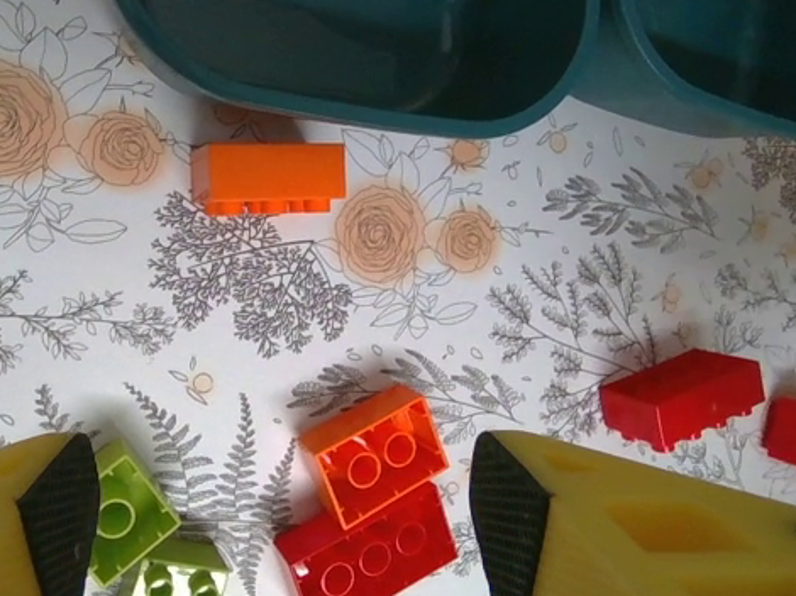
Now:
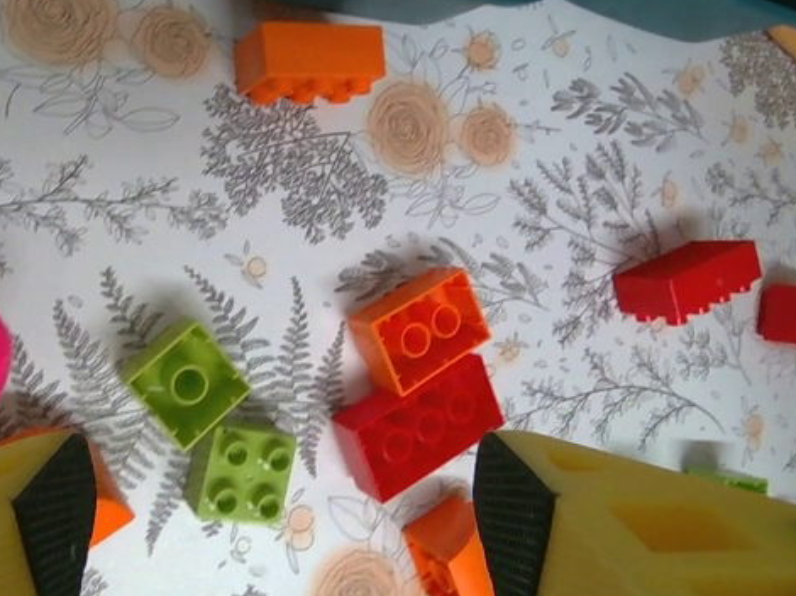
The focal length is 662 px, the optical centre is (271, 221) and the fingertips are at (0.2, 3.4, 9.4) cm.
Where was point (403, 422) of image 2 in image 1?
[347, 554]
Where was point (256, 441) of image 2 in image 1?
[184, 575]
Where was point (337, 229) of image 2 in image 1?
[293, 342]
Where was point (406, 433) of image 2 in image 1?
[349, 566]
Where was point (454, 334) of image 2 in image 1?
[408, 463]
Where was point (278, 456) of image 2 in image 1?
[206, 592]
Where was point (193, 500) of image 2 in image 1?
out of view
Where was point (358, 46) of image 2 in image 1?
[315, 167]
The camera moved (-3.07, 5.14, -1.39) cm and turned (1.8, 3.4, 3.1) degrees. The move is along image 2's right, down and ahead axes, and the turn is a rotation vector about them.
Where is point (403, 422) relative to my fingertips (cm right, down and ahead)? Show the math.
In image 1: (347, 554)
Lens distortion: small
Without the rotation = (347, 554) rotated by (-1.8, -3.4, -3.1) degrees = (327, 575)
Parallax in y = 575 - 422 = 153 px
Pixels from centre = 575 - 221 = 354 px
Depth = (focal length * move down - pixels from centre * move ahead) / parallax = (662 * 5.14 - 354 * (-1.39)) / 153 = (3402.68 - (-492.06)) / 153 = 3894.74 / 153 = 25.5 cm
Right of the camera = (x - centre x) * depth / focal length = (403 - 271) * 25.5 / 662 = 5.1 cm
Down from the camera = (y - centre y) * depth / focal length = (422 - 221) * 25.5 / 662 = 7.7 cm
From the fingertips = (right, down, depth) - fingertips = (5.1, 7.7, 25.5) - (0.2, 3.4, 9.4) = (4.9, 4.3, 16.1) cm
Between the fingers? no
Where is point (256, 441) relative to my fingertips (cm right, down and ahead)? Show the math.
In image 1: (184, 575)
Lens distortion: small
Without the rotation = (184, 575) rotated by (-1.8, -3.4, -3.1) degrees = (162, 611)
Parallax in y = 611 - 441 = 170 px
Pixels from centre = 611 - 221 = 390 px
Depth = (focal length * move down - pixels from centre * move ahead) / parallax = (662 * 5.14 - 390 * (-1.39)) / 170 = (3402.68 - (-542.1)) / 170 = 3944.78 / 170 = 23.2 cm
Right of the camera = (x - centre x) * depth / focal length = (256 - 271) * 23.2 / 662 = -0.5 cm
Down from the camera = (y - centre y) * depth / focal length = (441 - 221) * 23.2 / 662 = 7.7 cm
From the fingertips = (right, down, depth) - fingertips = (-0.5, 7.7, 23.2) - (0.2, 3.4, 9.4) = (-0.7, 4.3, 13.8) cm
Between the fingers? no
